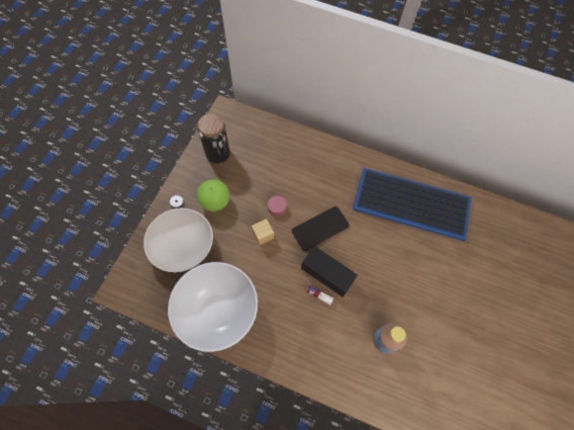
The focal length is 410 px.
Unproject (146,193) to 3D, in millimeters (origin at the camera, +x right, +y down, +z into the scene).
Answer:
(-696, -108, 2072)

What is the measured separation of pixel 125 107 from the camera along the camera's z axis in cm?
227.5

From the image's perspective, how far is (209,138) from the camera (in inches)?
40.71

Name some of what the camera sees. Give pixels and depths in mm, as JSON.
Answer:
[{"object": "box", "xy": [329, 271], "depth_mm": 978}, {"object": "keyboard", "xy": [413, 204], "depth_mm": 1092}, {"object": "cylinder", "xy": [277, 206], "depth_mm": 1076}, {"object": "bottle", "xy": [390, 338], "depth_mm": 873}]

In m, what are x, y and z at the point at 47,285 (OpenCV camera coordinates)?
(-1.070, 0.315, 1.882)

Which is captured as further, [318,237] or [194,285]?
[318,237]

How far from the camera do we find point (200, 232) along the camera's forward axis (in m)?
1.057

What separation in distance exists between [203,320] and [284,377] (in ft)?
0.744

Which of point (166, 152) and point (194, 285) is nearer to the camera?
point (194, 285)

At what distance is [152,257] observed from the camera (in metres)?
1.008

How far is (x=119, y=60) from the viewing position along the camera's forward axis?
240.4 cm

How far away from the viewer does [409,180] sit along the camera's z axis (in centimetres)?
112.3

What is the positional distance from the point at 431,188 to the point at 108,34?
224.6cm

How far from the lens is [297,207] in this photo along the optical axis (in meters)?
1.101

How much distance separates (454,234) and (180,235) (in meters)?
0.705

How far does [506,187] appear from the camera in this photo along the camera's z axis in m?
1.248

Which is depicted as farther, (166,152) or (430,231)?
(166,152)

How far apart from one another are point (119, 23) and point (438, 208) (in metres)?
2.323
